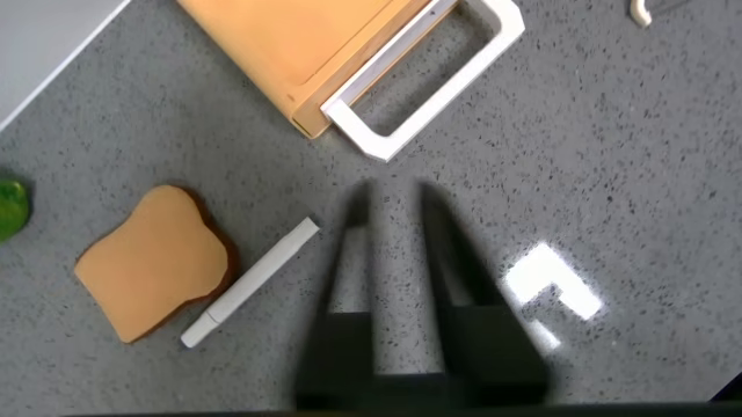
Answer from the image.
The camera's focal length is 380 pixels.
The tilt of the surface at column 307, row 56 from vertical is 89°.
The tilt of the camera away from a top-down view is 3°.
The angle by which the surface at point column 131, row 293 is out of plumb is 89°.
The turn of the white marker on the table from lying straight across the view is 43°.
